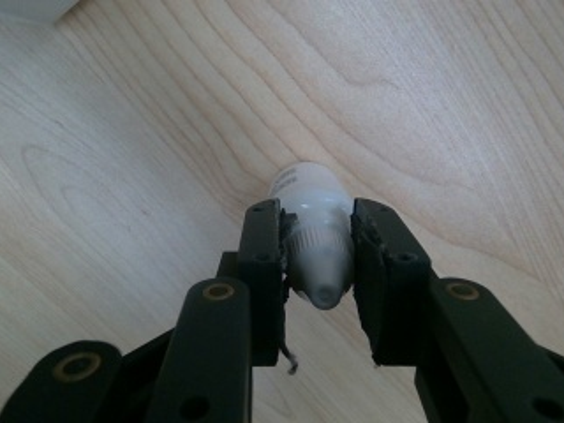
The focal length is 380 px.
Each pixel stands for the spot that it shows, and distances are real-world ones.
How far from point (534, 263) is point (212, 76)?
0.16m

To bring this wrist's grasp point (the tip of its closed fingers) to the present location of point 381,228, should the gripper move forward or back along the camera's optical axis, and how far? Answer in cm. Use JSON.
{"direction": "back", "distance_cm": 2.3}

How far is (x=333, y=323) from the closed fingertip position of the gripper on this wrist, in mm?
78

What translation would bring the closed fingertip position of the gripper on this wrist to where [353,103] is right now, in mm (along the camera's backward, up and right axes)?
(-35, 48, 17)

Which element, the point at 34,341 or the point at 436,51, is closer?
the point at 436,51

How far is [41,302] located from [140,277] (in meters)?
0.05

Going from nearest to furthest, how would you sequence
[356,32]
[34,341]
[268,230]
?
[268,230]
[356,32]
[34,341]

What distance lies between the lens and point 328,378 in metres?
0.18

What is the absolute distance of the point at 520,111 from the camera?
0.482ft

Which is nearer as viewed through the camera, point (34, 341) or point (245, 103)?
point (245, 103)

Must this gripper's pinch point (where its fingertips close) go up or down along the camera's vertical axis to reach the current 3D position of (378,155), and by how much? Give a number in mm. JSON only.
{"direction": "up", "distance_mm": 29}

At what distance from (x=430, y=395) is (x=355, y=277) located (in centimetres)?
3.3

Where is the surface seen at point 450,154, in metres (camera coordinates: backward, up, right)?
(-0.152, 0.023, 0.067)

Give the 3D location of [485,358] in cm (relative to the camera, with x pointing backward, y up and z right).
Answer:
(-5.5, -2.1, 2.9)

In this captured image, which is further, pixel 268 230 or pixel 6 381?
pixel 6 381

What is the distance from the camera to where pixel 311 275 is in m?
0.09

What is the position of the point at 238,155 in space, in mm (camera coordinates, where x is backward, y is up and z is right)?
(-154, 22, -17)

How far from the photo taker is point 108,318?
0.580 ft

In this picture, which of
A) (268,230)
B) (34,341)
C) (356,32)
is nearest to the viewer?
(268,230)

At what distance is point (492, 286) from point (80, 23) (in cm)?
19.9

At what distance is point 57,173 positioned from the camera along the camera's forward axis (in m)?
0.16

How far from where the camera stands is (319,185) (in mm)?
120

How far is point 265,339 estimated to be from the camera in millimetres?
81

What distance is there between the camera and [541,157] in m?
0.15

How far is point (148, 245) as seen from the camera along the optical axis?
0.17m

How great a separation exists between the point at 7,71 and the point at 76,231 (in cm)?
6.7

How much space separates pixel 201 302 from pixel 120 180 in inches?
4.24
